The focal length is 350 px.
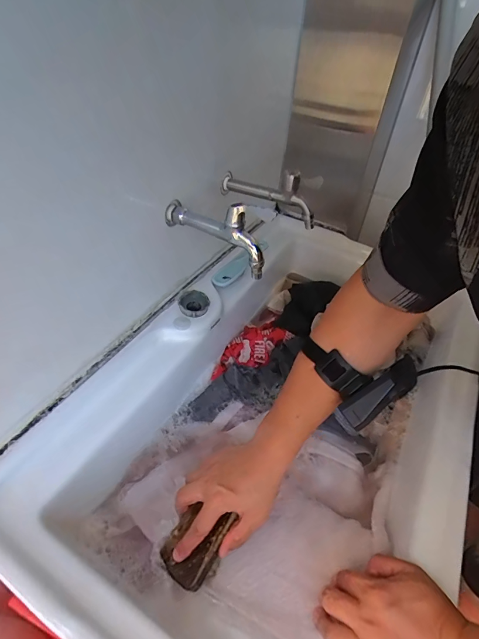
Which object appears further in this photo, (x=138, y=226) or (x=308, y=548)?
(x=138, y=226)

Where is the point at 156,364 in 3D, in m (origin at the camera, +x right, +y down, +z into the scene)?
(-0.128, 0.070, 0.546)

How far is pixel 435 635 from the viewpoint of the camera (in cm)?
30.1

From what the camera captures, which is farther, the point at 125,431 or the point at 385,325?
the point at 125,431

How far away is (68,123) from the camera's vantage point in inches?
12.02

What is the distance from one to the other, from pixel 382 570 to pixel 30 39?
506mm

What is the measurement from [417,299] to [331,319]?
0.096 metres

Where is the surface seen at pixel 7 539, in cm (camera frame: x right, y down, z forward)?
(-24.4, 23.1, 37.1)

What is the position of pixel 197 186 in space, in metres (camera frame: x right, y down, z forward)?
(-0.071, -0.222, 0.592)

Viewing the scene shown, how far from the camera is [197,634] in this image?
0.385m

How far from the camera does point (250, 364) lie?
0.671 m

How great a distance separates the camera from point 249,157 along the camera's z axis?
688 millimetres

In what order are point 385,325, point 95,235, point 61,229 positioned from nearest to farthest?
point 385,325 → point 61,229 → point 95,235

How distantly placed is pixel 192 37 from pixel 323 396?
476 millimetres

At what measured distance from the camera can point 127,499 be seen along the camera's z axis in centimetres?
51.1

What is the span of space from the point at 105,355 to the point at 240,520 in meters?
0.290

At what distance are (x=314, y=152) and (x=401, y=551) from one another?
0.855 metres

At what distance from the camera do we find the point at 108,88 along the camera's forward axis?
315 millimetres

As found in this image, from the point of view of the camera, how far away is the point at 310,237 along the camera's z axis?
0.848 m

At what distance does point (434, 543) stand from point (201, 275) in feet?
1.731

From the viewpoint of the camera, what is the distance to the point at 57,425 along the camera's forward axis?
456 mm

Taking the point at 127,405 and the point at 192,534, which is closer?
the point at 192,534

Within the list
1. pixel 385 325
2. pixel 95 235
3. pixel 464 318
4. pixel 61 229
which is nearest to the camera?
pixel 385 325
